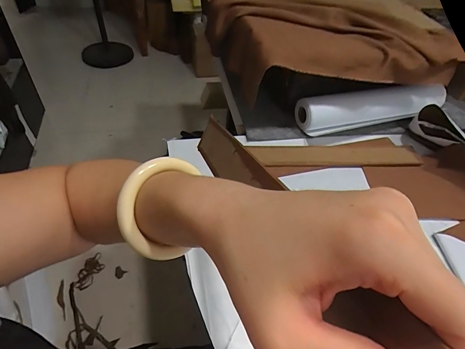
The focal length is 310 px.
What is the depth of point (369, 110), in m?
0.659
